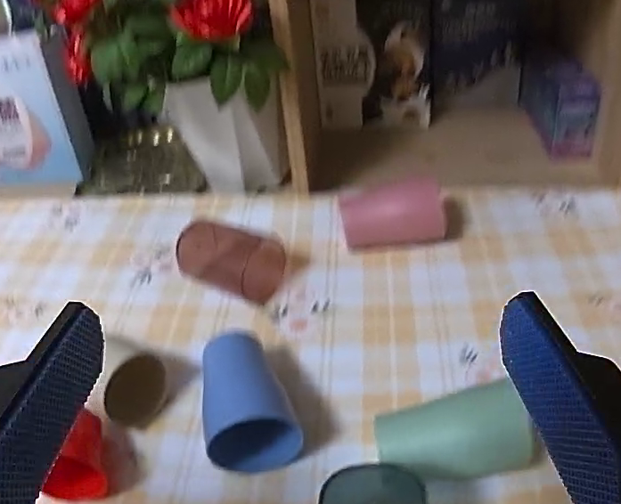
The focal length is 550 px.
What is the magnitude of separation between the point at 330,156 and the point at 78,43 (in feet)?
1.263

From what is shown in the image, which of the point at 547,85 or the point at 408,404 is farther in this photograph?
the point at 547,85

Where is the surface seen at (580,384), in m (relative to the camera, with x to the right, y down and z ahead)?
(0.046, 0.024, 0.085)

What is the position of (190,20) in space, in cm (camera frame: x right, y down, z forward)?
(-11.5, -21.7, 48.3)

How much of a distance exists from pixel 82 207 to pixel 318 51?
0.401 m

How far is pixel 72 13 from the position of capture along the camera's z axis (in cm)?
47.5

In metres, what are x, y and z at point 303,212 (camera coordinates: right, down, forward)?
(-0.008, -0.047, 0.652)

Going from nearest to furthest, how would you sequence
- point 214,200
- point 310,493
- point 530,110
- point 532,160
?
point 310,493
point 214,200
point 532,160
point 530,110

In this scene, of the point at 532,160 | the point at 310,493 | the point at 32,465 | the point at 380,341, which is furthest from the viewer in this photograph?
the point at 532,160

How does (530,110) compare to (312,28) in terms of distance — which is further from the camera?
(530,110)

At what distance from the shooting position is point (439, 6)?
0.763 m

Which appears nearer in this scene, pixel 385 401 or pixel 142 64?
pixel 385 401

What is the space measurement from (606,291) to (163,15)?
1.745 ft

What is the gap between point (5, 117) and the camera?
733 millimetres

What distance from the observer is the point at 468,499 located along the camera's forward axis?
367mm

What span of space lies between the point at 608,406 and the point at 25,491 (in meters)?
0.097

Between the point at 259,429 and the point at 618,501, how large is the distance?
38.1cm

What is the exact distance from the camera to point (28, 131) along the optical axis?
2.455 ft

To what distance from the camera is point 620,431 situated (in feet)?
0.244

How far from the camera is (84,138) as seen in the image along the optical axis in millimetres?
801

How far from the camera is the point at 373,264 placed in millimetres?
573

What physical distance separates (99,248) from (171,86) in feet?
0.698

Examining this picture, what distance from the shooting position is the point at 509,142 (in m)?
0.777
